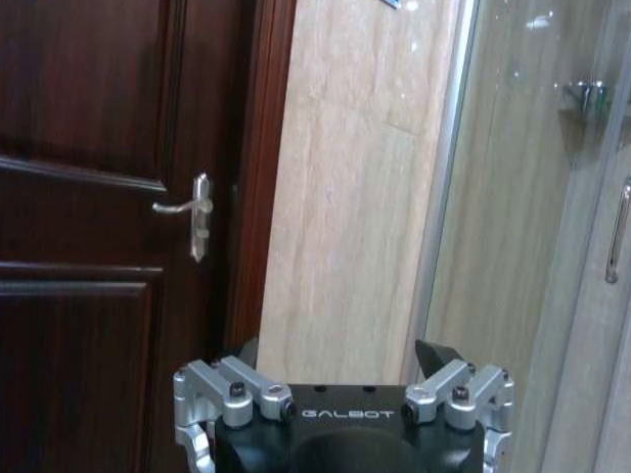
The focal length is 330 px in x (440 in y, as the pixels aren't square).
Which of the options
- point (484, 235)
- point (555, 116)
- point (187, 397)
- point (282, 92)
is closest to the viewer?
point (187, 397)

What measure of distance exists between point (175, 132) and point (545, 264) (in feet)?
2.60

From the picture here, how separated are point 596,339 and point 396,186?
0.47 metres

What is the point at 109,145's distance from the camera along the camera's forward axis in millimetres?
611

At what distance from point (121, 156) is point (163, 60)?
0.514ft

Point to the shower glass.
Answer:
(542,49)

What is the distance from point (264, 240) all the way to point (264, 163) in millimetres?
113

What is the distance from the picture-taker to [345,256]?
80.3 cm

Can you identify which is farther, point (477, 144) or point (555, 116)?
point (477, 144)

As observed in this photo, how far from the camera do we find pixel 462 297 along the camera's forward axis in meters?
0.86

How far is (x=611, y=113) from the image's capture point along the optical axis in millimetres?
625

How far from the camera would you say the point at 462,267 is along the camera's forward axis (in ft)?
2.87

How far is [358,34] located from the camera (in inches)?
29.00

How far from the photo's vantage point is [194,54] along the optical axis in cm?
65.9

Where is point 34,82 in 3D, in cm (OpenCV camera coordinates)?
(-45.7, -18.8, 54.9)

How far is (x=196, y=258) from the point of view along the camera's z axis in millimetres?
704

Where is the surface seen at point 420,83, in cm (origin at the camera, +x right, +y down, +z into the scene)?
(27.1, -29.6, 85.1)

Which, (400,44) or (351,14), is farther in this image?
(400,44)
